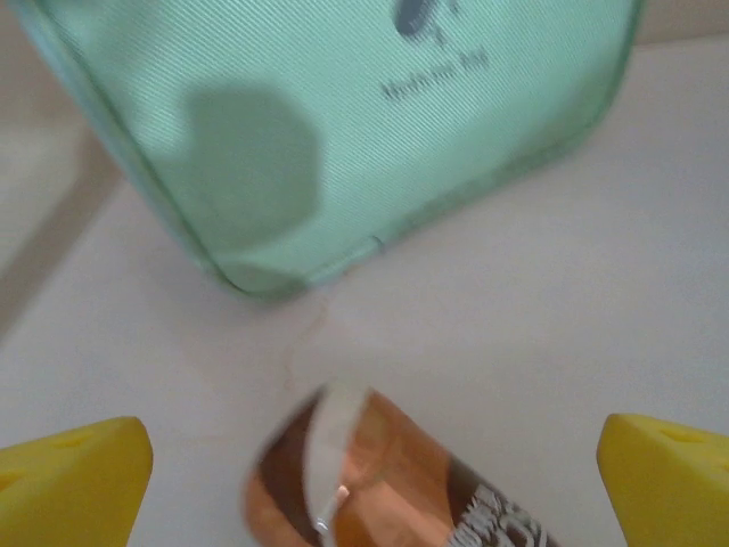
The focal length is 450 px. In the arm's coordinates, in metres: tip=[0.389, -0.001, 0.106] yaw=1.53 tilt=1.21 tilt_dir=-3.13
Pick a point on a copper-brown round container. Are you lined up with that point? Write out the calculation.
Copper-brown round container: at (375, 473)
Where the gripper would land if lowered straight down: (389, 487)
Offset right in the picture ≈ -0.003 m
Offset up in the picture ≈ 0.004 m
Picture right, in the arm's axes = (cos(yaw), sin(yaw)) = (cos(1.53), sin(1.53)) = (0.041, 0.999)
Picture up, in the arm's axes = (-sin(yaw), cos(yaw)) = (-0.999, 0.041)
Move = offset right × picture right + offset up × picture up = -0.003 × (0.041, 0.999) + 0.004 × (-0.999, 0.041) = (-0.004, -0.003) m
New position = tip + move = (0.389, -0.001) + (-0.004, -0.003) = (0.385, -0.004) m
Length of the move = √((-0.004)² + (-0.003)²) = 0.005 m
Lined up (within 0.02 m)? 0.005 < 0.02, so yes
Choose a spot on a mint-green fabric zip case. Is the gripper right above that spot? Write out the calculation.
Mint-green fabric zip case: at (342, 125)
Where the gripper would land if lowered straight down: (389, 487)
Offset right in the picture ≈ -0.010 m
Offset up in the picture ≈ 0.133 m
Picture right, in the arm's axes = (cos(yaw), sin(yaw)) = (cos(1.53), sin(1.53)) = (0.041, 0.999)
Picture up, in the arm's axes = (-sin(yaw), cos(yaw)) = (-0.999, 0.041)
Move = offset right × picture right + offset up × picture up = -0.010 × (0.041, 0.999) + 0.133 × (-0.999, 0.041) = (-0.133, -0.005) m
New position = tip + move = (0.389, -0.001) + (-0.133, -0.005) = (0.256, -0.006) m
Length of the move = √((-0.133)² + (-0.005)²) = 0.133 m
Lined up (within 0.02 m)? 0.133 ≥ 0.02, so no
